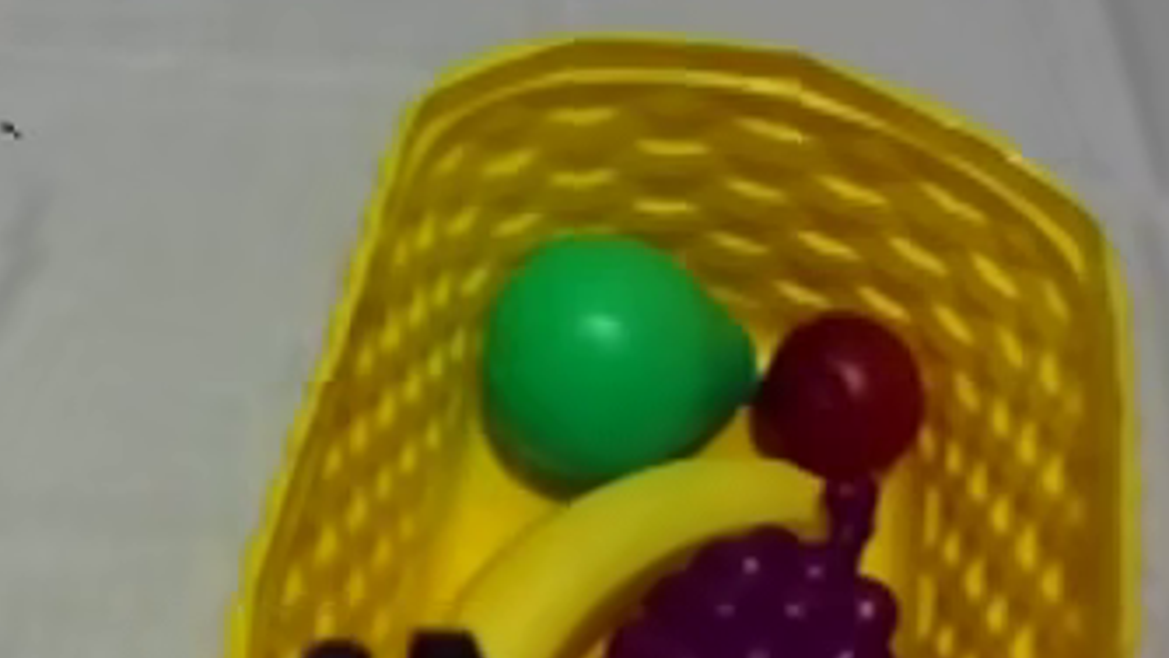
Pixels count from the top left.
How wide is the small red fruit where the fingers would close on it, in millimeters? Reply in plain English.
That'd be about 44mm.
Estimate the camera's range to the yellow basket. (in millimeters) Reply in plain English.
It's 325mm away.
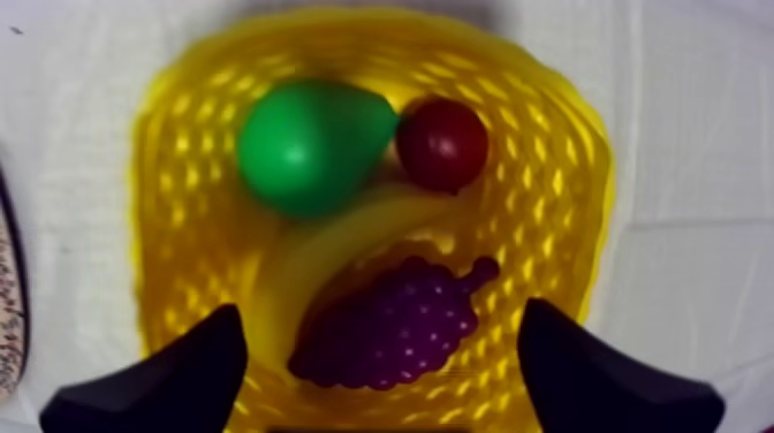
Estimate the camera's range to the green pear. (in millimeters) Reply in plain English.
It's 187mm away.
